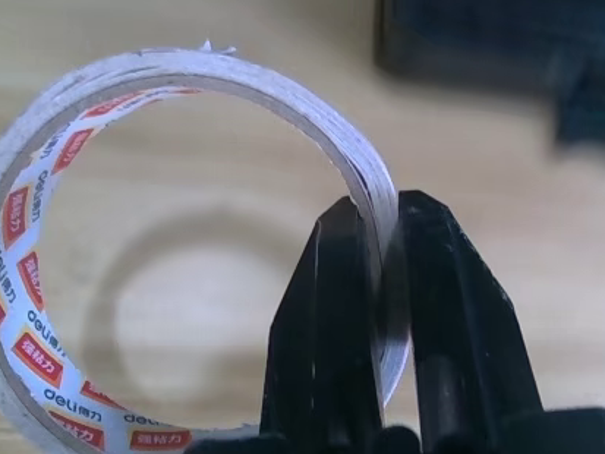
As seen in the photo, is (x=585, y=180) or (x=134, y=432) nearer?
(x=134, y=432)

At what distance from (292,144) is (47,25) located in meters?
0.101

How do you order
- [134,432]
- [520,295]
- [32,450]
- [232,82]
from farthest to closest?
[520,295], [32,450], [134,432], [232,82]

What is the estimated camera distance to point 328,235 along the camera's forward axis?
0.111m

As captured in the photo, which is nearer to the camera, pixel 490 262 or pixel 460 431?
pixel 460 431

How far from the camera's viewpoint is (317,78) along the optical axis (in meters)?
0.230

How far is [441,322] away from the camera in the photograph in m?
0.084

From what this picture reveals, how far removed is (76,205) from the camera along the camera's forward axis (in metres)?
0.202

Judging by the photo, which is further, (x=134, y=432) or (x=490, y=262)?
(x=490, y=262)

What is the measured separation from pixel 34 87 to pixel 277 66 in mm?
89

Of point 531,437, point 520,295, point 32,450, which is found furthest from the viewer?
point 520,295

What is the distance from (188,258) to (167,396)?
45 mm

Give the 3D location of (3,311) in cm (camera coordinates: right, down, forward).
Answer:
(-6.5, 1.8, 13.1)

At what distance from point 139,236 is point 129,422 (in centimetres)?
7.3

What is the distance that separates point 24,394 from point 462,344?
96mm

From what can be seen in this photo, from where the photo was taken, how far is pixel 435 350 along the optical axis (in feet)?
0.264

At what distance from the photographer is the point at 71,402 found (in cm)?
14.0

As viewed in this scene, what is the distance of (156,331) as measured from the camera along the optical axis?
19.8 cm

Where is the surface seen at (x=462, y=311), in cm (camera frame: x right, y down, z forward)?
(2.3, 1.2, 8.4)

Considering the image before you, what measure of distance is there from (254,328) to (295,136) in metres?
0.074

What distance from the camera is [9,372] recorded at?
126mm

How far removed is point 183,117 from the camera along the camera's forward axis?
0.216 metres

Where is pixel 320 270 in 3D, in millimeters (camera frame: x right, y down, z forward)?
(3, 7, 101)
